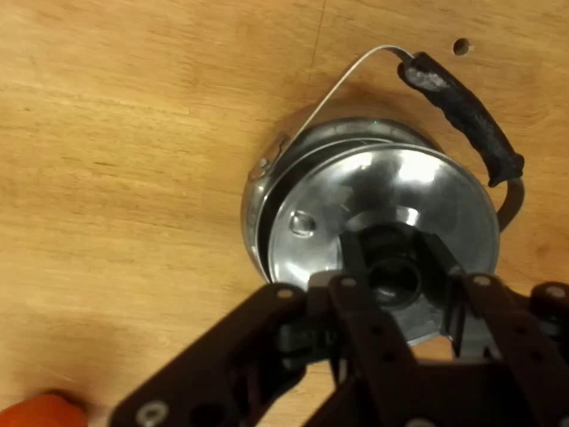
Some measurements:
Measure the stubby black knob at [390, 255] to the spot at [529, 300], straight line. approximately 5.0 cm
Would the stubby black knob at [390, 255] be more than 20 cm from the camera in this shot? no
In this picture, how far from the camera is the spot at [443, 159]? approximately 16.2 cm
Not the pixel distance, the real one: how far is the spot at [443, 159] from the spot at [470, 402]? approximately 10.2 cm
Would you say the spot at [455, 57] lies more than 12 cm from where the camera is? yes
What depth does the camera see the spot at [529, 300] at? approximately 12.0 cm
